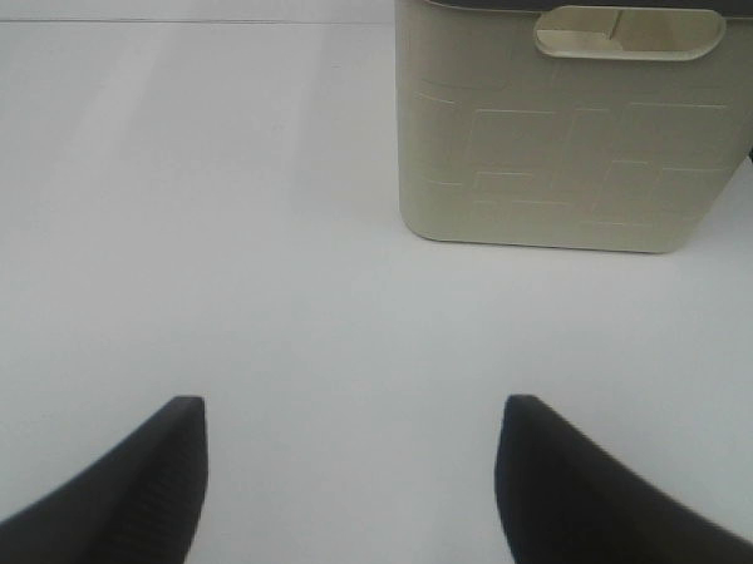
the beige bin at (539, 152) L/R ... right
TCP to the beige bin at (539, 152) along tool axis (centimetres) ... 28.9
